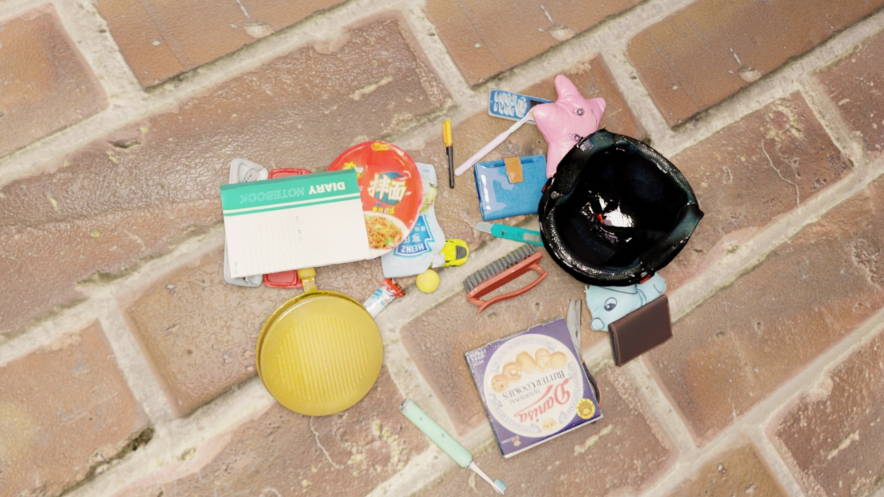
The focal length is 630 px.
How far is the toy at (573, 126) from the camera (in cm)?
112.7
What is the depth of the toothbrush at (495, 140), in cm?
112.8
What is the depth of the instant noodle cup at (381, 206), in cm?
103.2
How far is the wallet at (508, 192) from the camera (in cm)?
112.4
